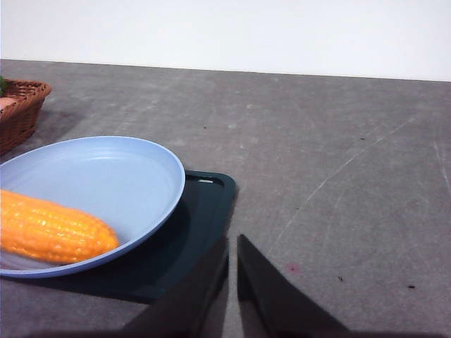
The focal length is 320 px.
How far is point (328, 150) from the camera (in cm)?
41.1
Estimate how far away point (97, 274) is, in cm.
24.6
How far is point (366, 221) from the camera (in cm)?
30.1
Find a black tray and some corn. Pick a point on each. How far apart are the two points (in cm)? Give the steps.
Black tray: pixel (139, 276), depth ≈ 24.4 cm
Corn: pixel (44, 230), depth ≈ 22.9 cm
Gap across the image ≈ 7.4 cm
Depth gap = 24.4 − 22.9 = 1.5 cm
Distance = √(gap across the image² + depth gap²) = √(7.4² + 1.5²) = 7.6 cm
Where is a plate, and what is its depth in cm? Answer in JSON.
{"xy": [124, 179], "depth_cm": 34.6}
